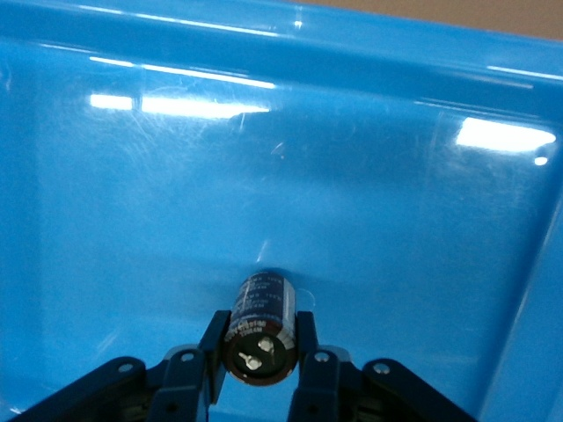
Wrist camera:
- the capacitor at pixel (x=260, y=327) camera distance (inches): 5
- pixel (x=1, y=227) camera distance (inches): 7
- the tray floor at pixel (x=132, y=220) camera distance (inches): 7
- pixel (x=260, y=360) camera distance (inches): 5
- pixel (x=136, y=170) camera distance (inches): 7
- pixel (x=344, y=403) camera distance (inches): 4
